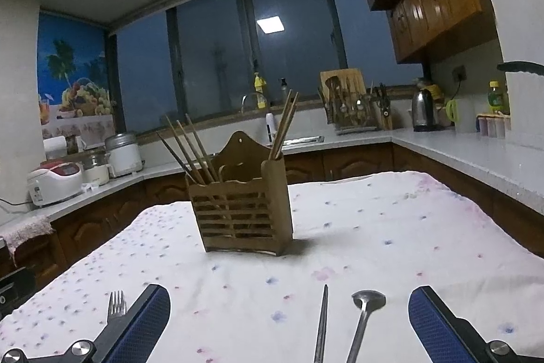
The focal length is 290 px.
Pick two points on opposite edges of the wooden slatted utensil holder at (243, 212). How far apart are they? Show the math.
True size ≈ 16.5 cm
Edges: (191, 202), (287, 189)
Apparent size = √((287 - 191)² + (202 - 189)²) = 97 px
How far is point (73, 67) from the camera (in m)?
1.753
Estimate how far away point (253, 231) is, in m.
0.445
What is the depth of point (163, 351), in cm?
25.1
